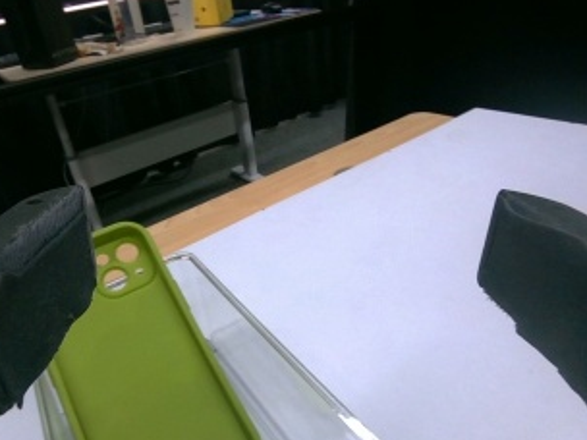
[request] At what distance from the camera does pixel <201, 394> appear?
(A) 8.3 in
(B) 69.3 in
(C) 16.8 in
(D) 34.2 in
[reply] A
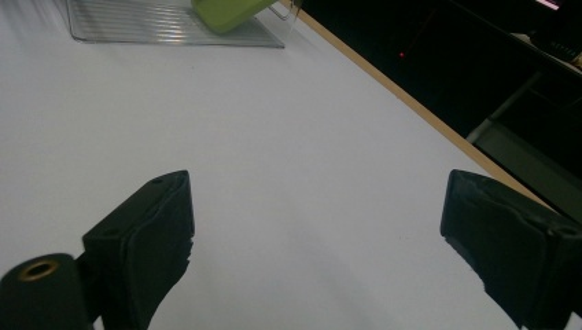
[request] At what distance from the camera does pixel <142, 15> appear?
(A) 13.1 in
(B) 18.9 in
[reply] A
